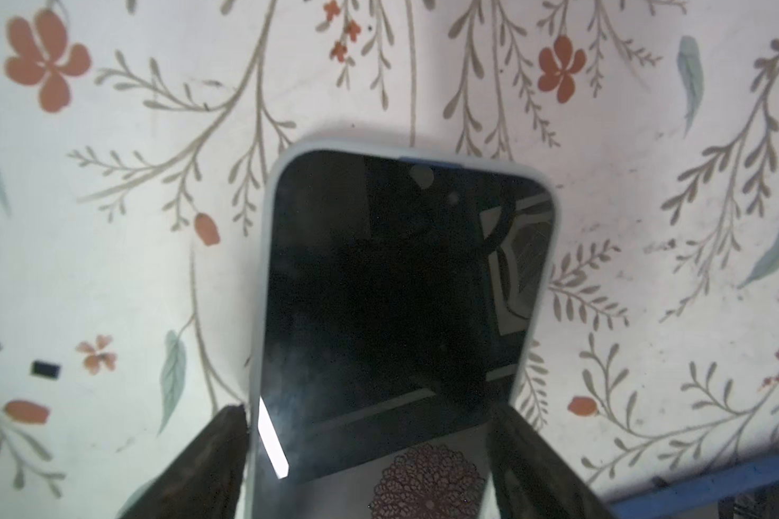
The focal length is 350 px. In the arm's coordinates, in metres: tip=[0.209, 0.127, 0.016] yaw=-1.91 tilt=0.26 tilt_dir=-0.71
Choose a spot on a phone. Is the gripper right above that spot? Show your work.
Phone: at (410, 242)
Going straight down, the gripper lands at: (361, 404)
Offset right in the picture ≈ 0.012 m
Offset up in the picture ≈ 0.046 m
Picture right, in the arm's axes = (cos(yaw), sin(yaw)) = (cos(-1.91), sin(-1.91)) = (-0.333, -0.943)
Picture up, in the arm's axes = (-sin(yaw), cos(yaw)) = (0.943, -0.333)
Move = offset right × picture right + offset up × picture up = 0.012 × (-0.333, -0.943) + 0.046 × (0.943, -0.333) = (0.039, -0.027) m
Target = tip + move = (0.209, 0.127) + (0.039, -0.027) = (0.248, 0.100) m
Distance to move = √(0.039² + (-0.027)²) = 0.047 m
Lined up (within 0.02 m)? 0.047 ≥ 0.02, so no
